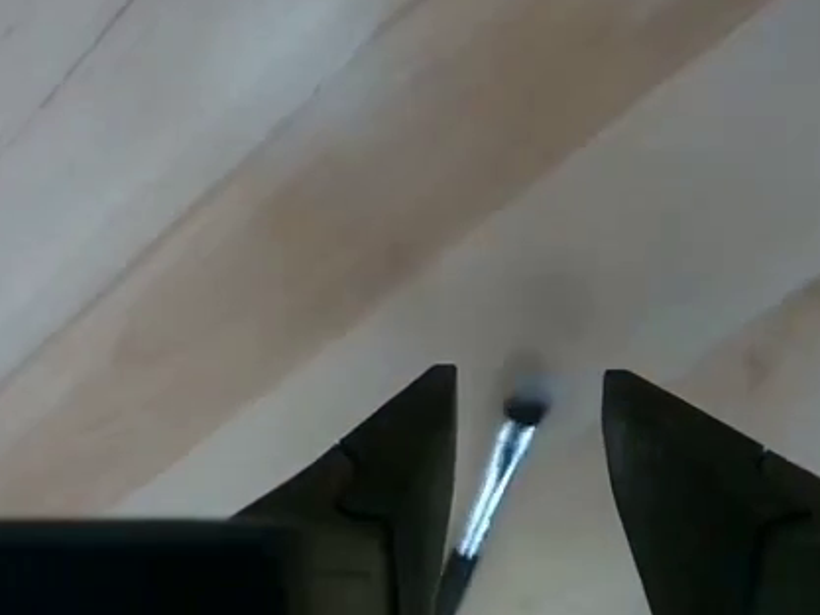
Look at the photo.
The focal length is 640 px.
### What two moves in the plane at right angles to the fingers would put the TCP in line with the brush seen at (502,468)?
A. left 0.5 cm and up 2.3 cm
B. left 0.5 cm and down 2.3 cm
B

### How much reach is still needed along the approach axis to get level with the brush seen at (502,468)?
1.0 cm

